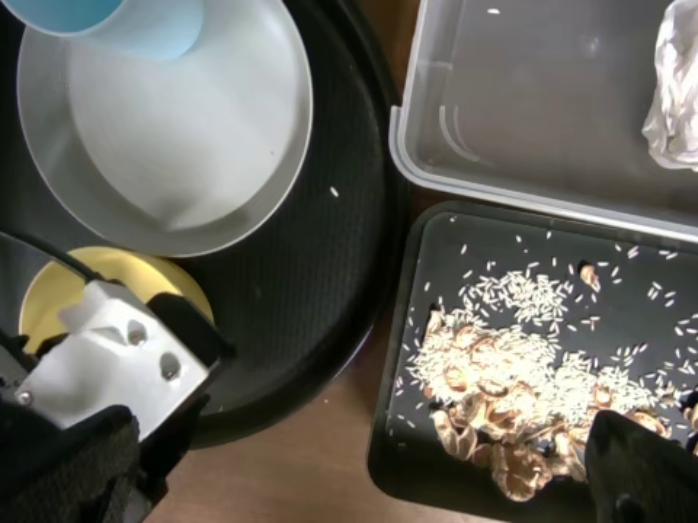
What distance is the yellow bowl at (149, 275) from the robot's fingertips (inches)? It's 9.3 inches.
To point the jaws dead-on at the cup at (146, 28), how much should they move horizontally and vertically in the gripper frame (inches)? The alignment correction needed for the cup at (146, 28) in the tool frame is 4.3 inches left and 3.1 inches up.
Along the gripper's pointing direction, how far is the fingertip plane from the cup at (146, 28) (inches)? 7.4 inches from the fingertips.
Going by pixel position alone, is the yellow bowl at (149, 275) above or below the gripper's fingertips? The yellow bowl at (149, 275) appears above the gripper's fingertips in the picture.
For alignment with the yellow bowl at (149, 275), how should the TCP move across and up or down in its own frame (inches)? Move the gripper 5.1 inches left and 2.3 inches down.
